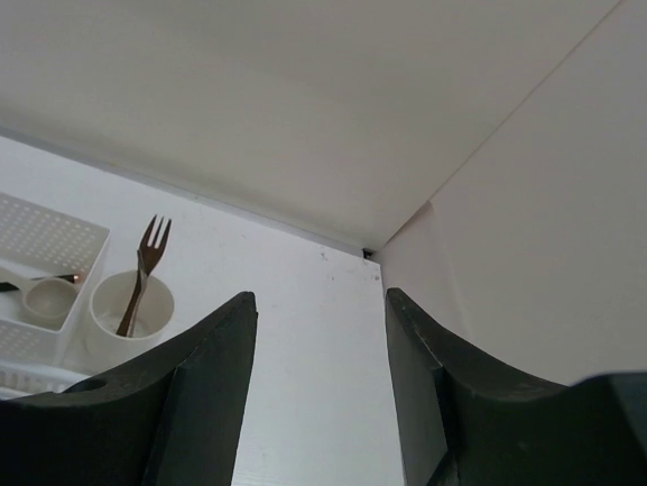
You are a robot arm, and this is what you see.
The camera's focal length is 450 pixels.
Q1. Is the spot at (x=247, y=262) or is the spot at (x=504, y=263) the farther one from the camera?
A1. The spot at (x=247, y=262)

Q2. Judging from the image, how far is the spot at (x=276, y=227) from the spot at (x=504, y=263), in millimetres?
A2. ~347 millimeters

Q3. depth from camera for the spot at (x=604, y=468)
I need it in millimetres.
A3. ~33 millimeters

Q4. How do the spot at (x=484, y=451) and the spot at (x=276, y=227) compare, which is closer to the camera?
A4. The spot at (x=484, y=451)

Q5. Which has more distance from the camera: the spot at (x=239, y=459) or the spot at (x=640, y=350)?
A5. The spot at (x=239, y=459)

